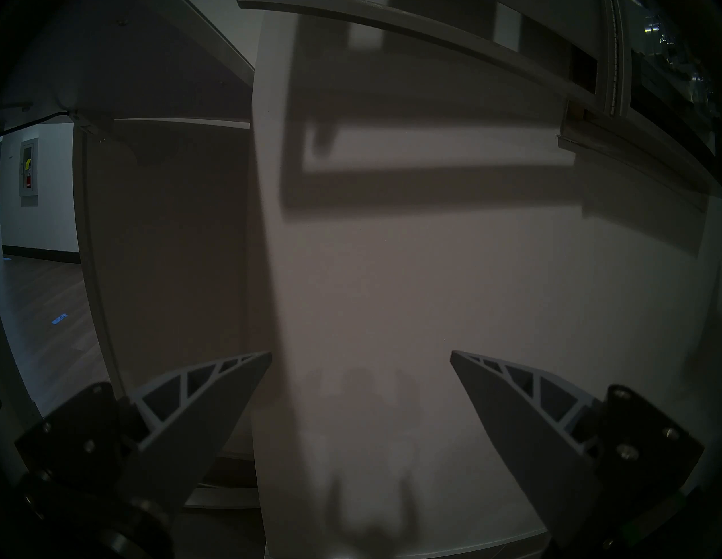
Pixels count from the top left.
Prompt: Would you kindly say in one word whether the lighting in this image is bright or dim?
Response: Dim

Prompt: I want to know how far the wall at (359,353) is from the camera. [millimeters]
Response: 270 mm

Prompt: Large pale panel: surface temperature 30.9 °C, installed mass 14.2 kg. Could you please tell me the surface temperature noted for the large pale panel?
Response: The surface temperature noted for the large pale panel is 30.9 °C.

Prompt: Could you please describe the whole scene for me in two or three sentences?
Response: Two grey gripper fingers with dark mounts reach in from the lower left and lower right, in front of a large, plain, pale surface. Shadows fall across that surface, including one shaped like the gripper near the bottom. At the left edge, there is a glimpse of a floor and a white wall with a small grey box on it.

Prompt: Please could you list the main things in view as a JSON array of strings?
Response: ["gripper fingers", "pale flat panel", "shadows", "wall", "grey box on the wall", "floor", "blue mark on the floor"]

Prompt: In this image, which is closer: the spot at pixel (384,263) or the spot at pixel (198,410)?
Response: The spot at pixel (198,410)

